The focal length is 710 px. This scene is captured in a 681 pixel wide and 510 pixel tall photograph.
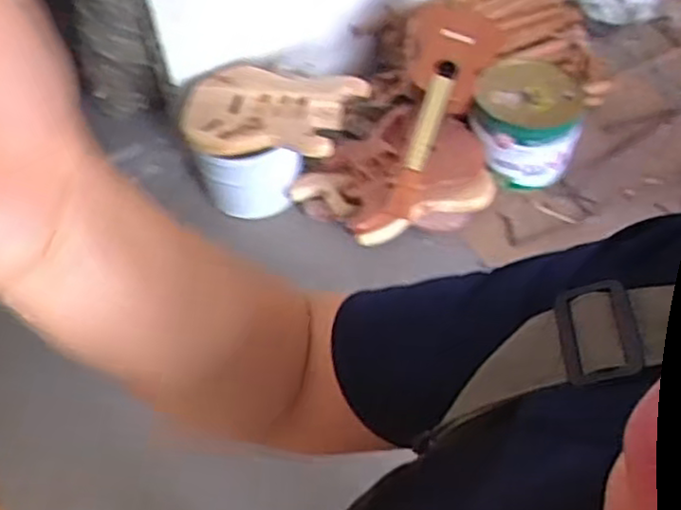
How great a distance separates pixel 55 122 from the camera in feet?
0.60

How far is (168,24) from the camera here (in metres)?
1.78

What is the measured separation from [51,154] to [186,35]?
177.5 centimetres

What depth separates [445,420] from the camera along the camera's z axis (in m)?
0.29

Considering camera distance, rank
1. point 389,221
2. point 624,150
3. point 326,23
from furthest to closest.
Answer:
1. point 326,23
2. point 624,150
3. point 389,221

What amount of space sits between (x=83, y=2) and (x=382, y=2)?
816 millimetres

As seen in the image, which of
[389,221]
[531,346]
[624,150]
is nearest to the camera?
[531,346]

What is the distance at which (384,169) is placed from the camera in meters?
1.77

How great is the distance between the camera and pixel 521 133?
5.367 ft

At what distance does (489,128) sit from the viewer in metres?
1.66

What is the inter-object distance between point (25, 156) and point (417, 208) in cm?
154.8

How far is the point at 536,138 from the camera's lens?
63.91 inches

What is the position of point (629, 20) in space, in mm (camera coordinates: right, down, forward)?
(799, -649, 1974)

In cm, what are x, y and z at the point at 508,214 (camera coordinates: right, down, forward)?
(42.5, -10.2, 180.0)

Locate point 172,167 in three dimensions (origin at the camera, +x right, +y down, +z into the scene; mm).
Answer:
(-474, -247, 2008)

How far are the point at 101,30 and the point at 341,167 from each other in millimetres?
757

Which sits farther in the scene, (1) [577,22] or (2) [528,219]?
(1) [577,22]

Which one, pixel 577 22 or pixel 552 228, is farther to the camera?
pixel 577 22

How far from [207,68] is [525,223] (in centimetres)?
94.7

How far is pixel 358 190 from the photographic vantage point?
1.72 m

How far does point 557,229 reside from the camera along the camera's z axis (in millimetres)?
1722

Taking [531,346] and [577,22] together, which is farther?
[577,22]

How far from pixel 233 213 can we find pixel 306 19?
0.61m
